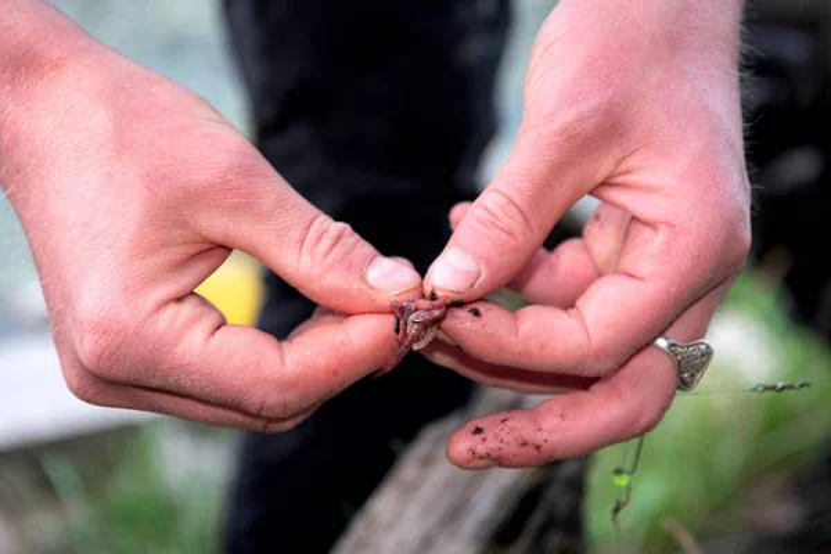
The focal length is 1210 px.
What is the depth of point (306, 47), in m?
0.43
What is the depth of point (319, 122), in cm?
44.8
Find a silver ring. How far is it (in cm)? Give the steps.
Location: (687, 359)
Opposite edges: (665, 337), (702, 376)
Size in the image = √((702 - 665)² + (376 - 337)²) = 54 px
Physical size ≈ 1.4 cm
Depth = focal length × physical size / size in the image = 1210 × 1.4 / 54 = 31.4 cm
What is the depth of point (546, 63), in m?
0.29
